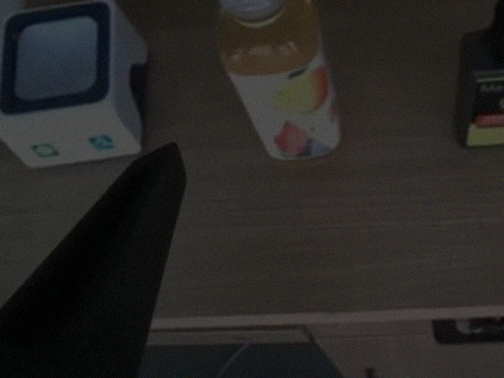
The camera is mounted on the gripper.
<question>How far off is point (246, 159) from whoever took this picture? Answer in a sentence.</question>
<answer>The distance from the camera to point (246, 159) is 18.8 inches.</answer>
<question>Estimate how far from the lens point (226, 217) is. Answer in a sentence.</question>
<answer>The depth of point (226, 217) is 18.1 inches.</answer>
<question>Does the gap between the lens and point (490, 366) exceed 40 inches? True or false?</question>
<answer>False</answer>
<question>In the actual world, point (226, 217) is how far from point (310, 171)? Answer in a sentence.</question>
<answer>The distance separating point (226, 217) and point (310, 171) is roughly 2.9 inches.</answer>
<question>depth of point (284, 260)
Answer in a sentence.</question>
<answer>From where the picture was taken, point (284, 260) is about 17.0 inches away.</answer>
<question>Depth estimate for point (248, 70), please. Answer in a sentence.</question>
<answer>The depth of point (248, 70) is 13.9 inches.</answer>
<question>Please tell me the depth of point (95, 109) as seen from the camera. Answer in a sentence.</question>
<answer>The photo places point (95, 109) at a depth of 18.3 inches.</answer>
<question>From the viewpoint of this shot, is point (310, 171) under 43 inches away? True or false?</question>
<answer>True</answer>
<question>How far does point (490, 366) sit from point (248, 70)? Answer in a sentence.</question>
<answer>Measured point to point, point (248, 70) and point (490, 366) are 19.2 inches apart.</answer>
